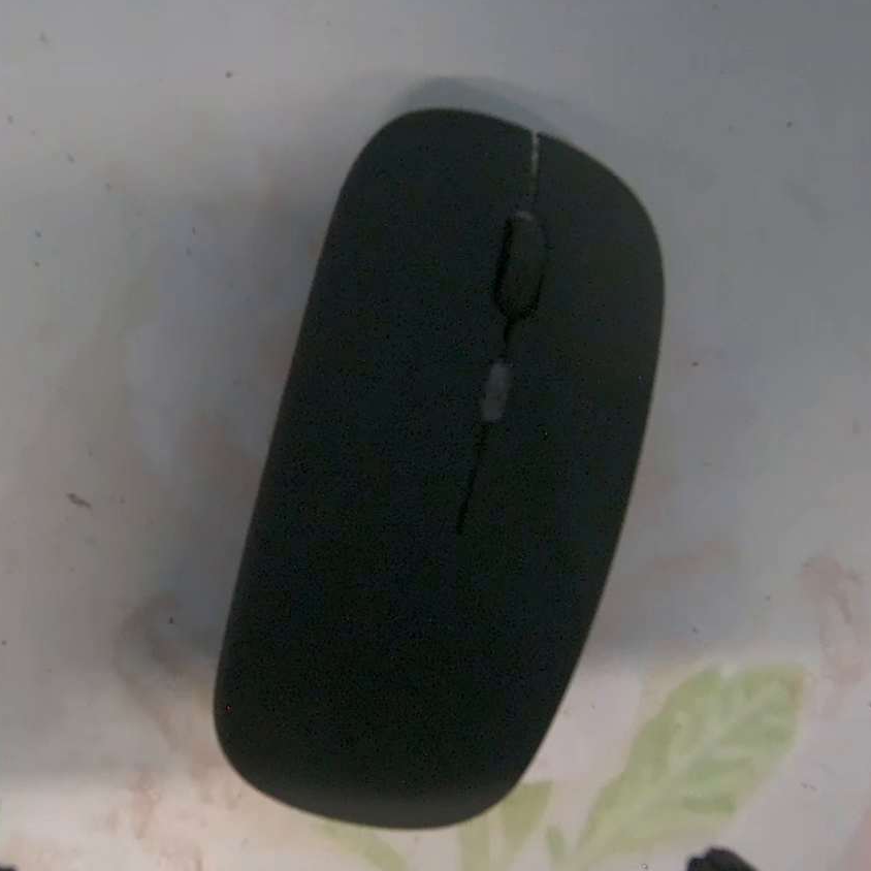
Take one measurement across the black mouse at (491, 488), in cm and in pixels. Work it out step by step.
Physical size ≈ 5.9 cm
Opposite edges: (273, 432), (624, 522)
Size in pixels = √((624 - 273)² + (522 - 432)²) = 362 px
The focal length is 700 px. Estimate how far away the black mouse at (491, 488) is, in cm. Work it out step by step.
Depth = focal length × physical size / size in pixels = 700 × 5.9 / 362 = 11.4 cm
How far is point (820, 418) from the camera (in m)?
0.134
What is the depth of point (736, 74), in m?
0.126
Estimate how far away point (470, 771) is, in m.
0.114
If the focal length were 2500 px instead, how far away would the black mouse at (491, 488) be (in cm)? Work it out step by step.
Depth = focal length × physical size / size in pixels = 2500 × 5.9 / 362 = 40.7 cm
